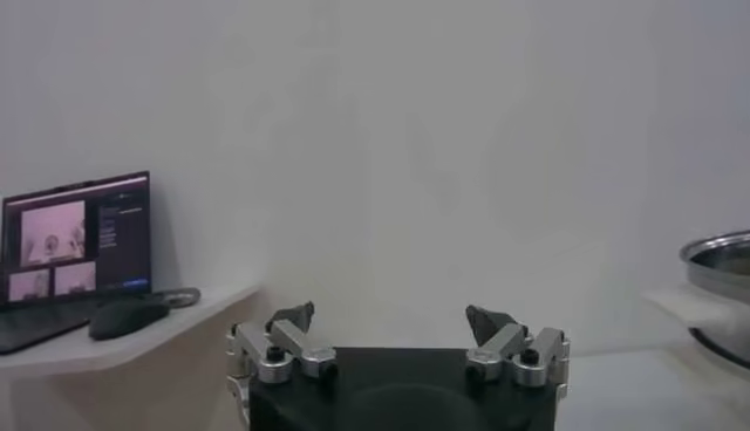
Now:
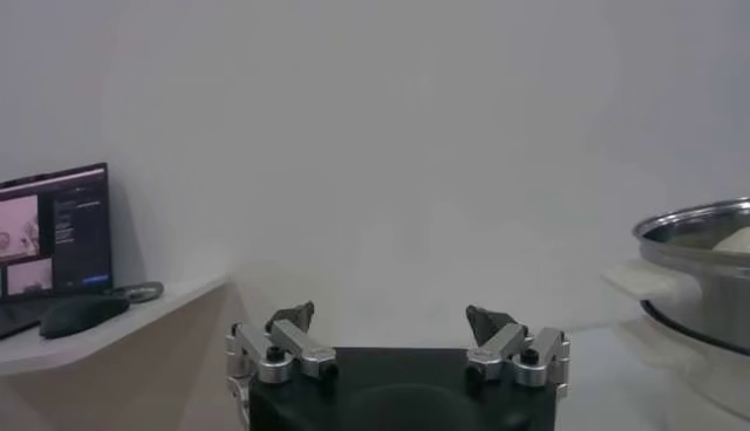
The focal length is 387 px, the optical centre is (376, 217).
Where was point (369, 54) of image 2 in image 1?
[404, 69]
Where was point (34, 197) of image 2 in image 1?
[81, 202]
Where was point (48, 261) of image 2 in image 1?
[92, 264]
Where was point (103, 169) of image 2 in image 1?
[146, 177]
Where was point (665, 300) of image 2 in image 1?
[717, 329]
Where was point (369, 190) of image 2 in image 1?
[401, 202]
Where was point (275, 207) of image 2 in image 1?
[308, 218]
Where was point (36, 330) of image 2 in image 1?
[85, 332]
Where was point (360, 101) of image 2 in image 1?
[394, 114]
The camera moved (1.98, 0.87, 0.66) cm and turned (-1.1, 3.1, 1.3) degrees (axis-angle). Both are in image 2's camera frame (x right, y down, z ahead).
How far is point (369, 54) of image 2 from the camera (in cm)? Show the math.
Same point in image 1: (404, 69)
Lens distortion: small
With the camera's turn undone = (404, 69) rotated by (1.1, -3.1, -1.3) degrees = (380, 60)
Parallax in x = 380 - 369 = 11 px
Pixels from centre = 380 - 376 = 4 px
Depth = (focal length × move right - pixels from centre × move ahead) / parallax = (387 × 1.98 - 4 × 0.66) / 11 = (766.26 - 2.64) / 11 = 763.62 / 11 = 69.4 cm
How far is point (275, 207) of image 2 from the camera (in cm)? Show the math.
Same point in image 1: (308, 218)
Lens distortion: small
With the camera's turn undone = (308, 218) rotated by (1.1, -3.1, -1.3) degrees = (286, 212)
Parallax in x = 286 - 275 = 11 px
Pixels from centre = 286 - 376 = -90 px
Depth = (focal length × move right - pixels from centre × move ahead) / parallax = (387 × 1.98 - (-90) × 0.66) / 11 = (766.26 - (-59.4)) / 11 = 825.66 / 11 = 75.1 cm
